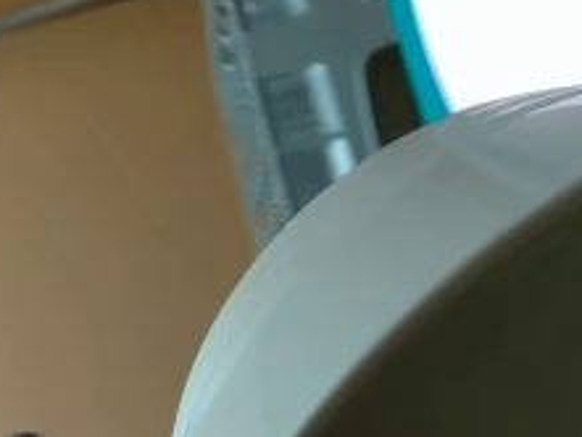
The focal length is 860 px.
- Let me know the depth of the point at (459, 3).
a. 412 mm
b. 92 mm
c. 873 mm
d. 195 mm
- a
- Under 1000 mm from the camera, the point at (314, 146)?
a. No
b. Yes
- b
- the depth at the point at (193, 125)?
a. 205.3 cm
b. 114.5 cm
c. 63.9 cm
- b
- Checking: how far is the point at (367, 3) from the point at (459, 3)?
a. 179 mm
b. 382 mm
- a
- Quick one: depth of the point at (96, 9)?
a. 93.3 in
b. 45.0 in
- b
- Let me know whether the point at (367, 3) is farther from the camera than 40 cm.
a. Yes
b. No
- a
